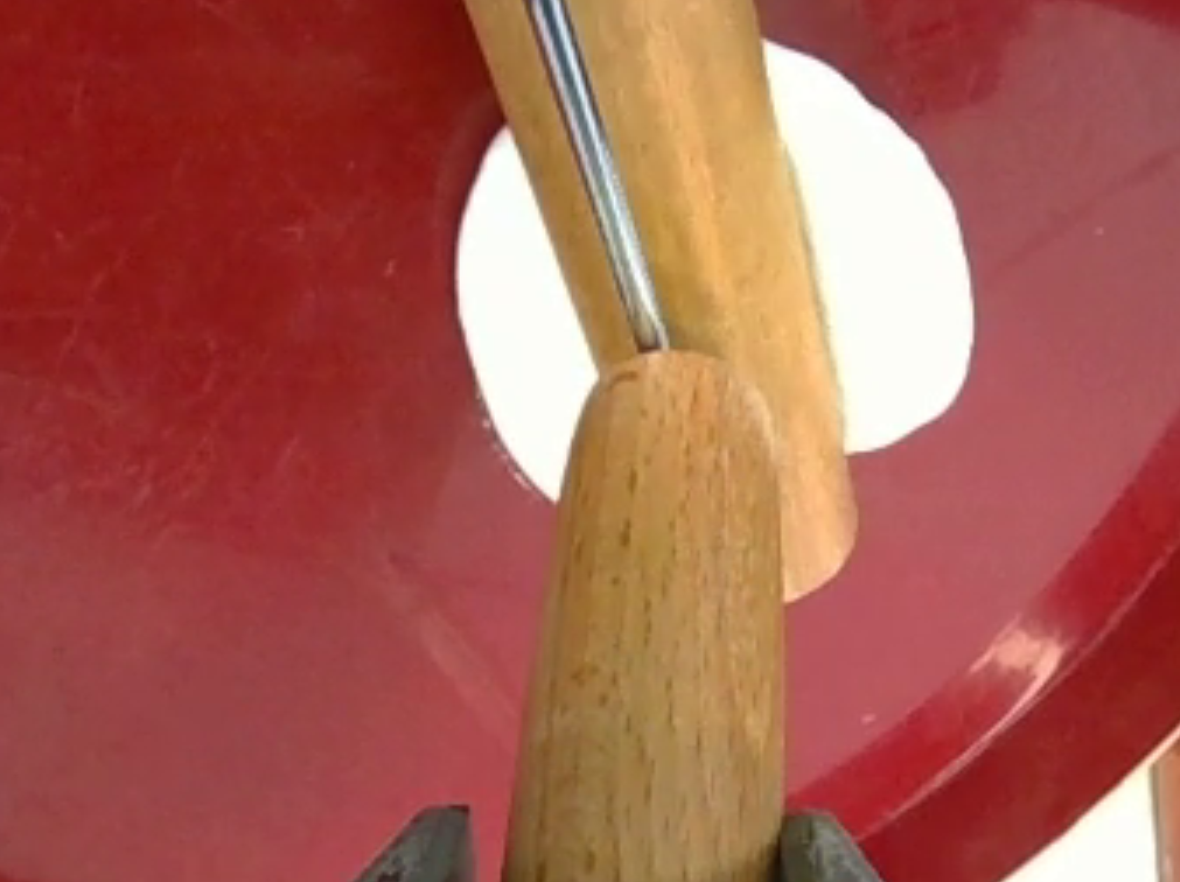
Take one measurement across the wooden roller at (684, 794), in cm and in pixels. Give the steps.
Physical size: about 2.4 cm
Edge pixels: (517, 784), (783, 801)
Apparent size = sqrt((783 - 517)^2 + (801 - 784)^2) = 267 px
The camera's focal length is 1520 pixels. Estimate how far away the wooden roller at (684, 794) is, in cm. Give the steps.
Distance from the camera = focal length * physical size / apparent size = 1520 * 2.4 / 267 = 13.7 cm
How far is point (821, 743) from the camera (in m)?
0.311
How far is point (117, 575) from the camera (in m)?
0.213
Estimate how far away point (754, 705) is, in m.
0.144
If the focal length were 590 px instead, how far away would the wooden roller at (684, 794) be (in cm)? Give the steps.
Distance from the camera = focal length * physical size / apparent size = 590 * 2.4 / 267 = 5.3 cm
